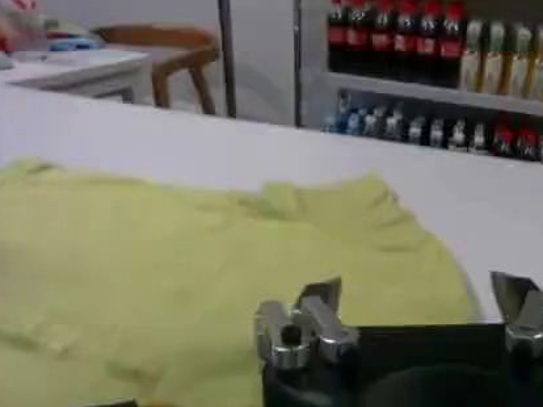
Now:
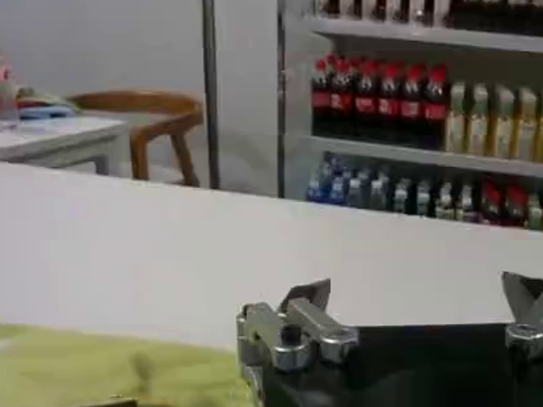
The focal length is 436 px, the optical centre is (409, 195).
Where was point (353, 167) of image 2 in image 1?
[368, 104]
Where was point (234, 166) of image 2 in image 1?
[250, 101]
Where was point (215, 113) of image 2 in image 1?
[230, 49]
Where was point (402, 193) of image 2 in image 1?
[415, 131]
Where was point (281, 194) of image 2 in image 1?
[299, 126]
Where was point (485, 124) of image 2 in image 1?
[501, 62]
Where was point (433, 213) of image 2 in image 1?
[447, 149]
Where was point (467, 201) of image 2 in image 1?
[479, 139]
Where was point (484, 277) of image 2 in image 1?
[489, 202]
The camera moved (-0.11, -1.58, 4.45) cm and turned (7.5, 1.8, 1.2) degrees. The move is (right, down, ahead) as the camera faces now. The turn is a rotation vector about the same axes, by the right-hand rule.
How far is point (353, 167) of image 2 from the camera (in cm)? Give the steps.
In image 1: (368, 104)
Lens distortion: small
Without the rotation = (368, 104) rotated by (-7.5, -1.8, -1.2) degrees = (354, 163)
Shift in y = 163 - 167 = -4 px, too small to triangulate
Depth ≈ 160.8 cm
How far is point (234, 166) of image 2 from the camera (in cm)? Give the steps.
In image 1: (250, 101)
Lens distortion: small
Without the rotation = (250, 101) rotated by (-7.5, -1.8, -1.2) degrees = (236, 162)
Shift in y = 162 - 166 = -4 px, too small to triangulate
Depth ≈ 210.1 cm
